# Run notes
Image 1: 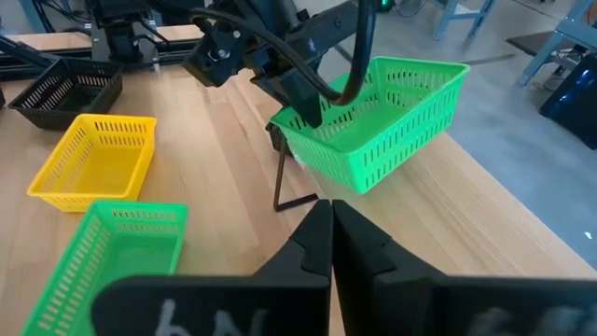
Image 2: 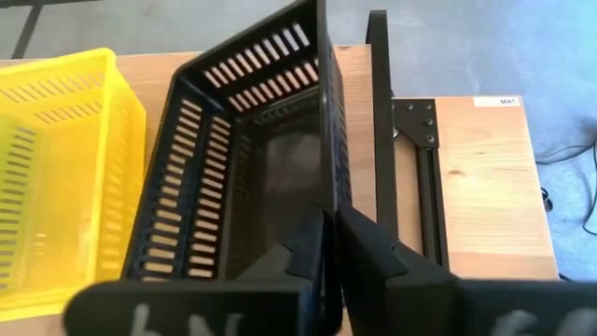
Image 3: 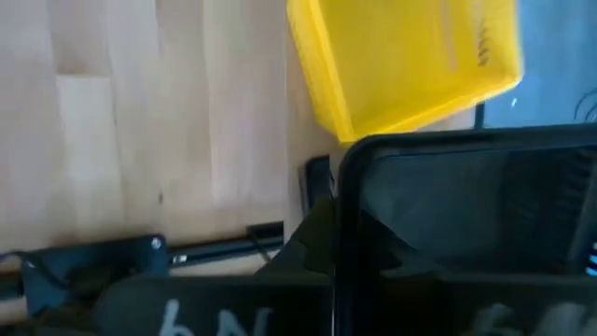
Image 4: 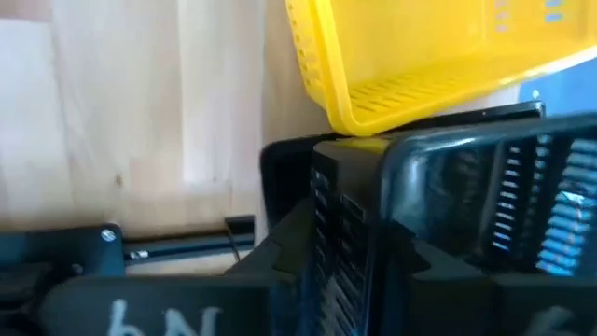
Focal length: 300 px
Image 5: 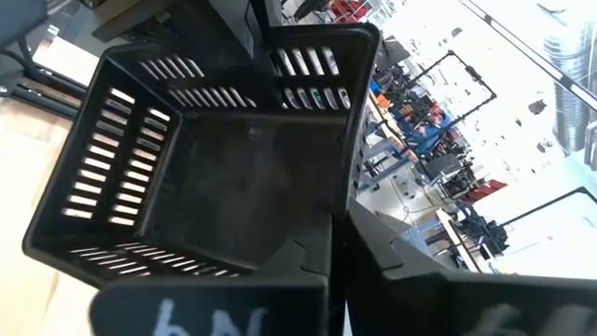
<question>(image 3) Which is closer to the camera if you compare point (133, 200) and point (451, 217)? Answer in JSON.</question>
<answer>{"value": "point (451, 217)"}</answer>
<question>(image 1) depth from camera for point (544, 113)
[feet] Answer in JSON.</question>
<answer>{"value_ft": 6.6}</answer>
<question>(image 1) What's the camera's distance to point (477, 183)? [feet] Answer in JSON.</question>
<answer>{"value_ft": 1.8}</answer>
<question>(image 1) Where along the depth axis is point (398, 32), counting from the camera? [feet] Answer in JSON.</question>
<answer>{"value_ft": 8.6}</answer>
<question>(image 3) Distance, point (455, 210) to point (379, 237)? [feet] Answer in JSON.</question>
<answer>{"value_ft": 0.3}</answer>
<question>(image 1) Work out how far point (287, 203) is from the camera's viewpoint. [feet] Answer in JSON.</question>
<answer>{"value_ft": 1.5}</answer>
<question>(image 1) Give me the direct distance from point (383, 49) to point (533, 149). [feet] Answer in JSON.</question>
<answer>{"value_ft": 4.1}</answer>
